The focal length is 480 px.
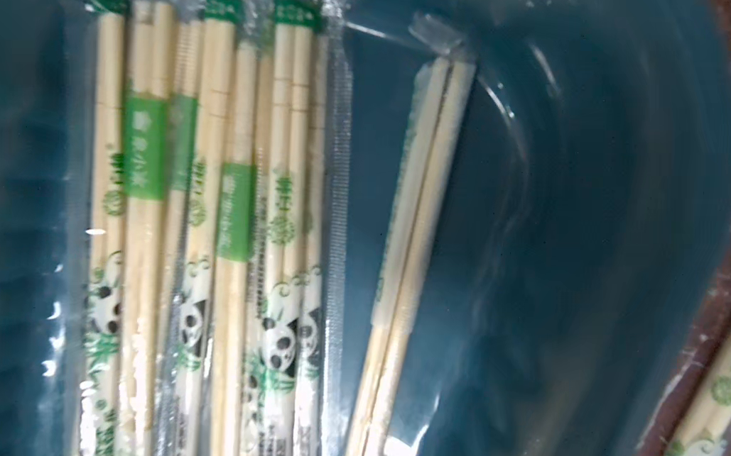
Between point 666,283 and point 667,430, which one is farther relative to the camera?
point 667,430

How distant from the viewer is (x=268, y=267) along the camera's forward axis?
0.453 ft

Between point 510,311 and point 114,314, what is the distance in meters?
0.121

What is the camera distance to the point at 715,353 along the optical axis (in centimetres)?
15.2

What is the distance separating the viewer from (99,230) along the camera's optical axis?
140 mm

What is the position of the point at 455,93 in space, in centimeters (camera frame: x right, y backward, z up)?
(2.3, -13.3, 3.3)

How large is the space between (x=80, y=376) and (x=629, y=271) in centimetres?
15.8

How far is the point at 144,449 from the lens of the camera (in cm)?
15.0

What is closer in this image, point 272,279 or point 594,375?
point 594,375

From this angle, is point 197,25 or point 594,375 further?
point 197,25

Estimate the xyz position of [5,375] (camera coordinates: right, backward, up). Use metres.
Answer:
(-0.118, -0.143, -0.045)

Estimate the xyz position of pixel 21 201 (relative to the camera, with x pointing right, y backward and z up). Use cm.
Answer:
(-10.2, -13.2, 0.7)

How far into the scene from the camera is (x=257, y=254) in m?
0.141

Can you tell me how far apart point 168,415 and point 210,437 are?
1.6 centimetres

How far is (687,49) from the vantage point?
77mm

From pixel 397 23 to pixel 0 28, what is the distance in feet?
0.332

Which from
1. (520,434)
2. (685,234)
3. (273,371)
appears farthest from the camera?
(273,371)

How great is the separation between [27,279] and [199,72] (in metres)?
0.083

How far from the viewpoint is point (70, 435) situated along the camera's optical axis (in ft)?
0.506

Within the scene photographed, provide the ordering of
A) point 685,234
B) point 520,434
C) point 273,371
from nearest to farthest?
1. point 685,234
2. point 520,434
3. point 273,371

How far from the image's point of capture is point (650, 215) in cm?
9.1

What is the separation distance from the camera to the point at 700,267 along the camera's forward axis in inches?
3.24

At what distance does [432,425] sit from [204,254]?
0.281ft
